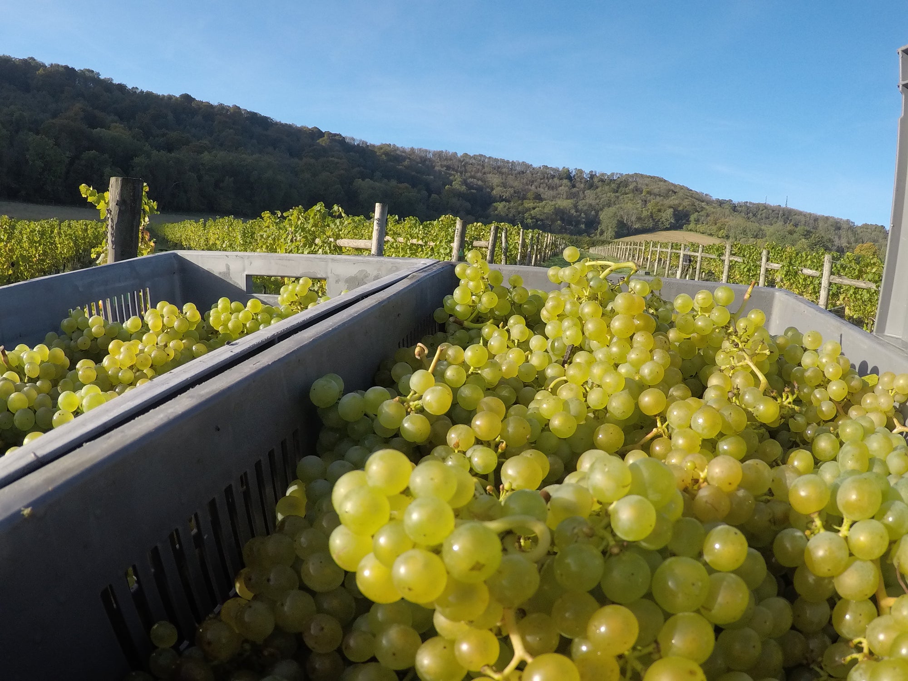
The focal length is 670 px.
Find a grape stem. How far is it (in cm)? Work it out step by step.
Position in the image: (522, 524)
Edges: (486, 520), (548, 545)
Size in the image = √((548 - 486)² + (545 - 520)²) = 67 px
True size ≈ 1.8 cm
Distance from the camera = focal length · true size / size in the image = 670 · 1.8 / 67 = 18.0 cm
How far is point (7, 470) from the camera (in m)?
0.169
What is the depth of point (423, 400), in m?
0.224
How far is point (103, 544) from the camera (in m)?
0.175
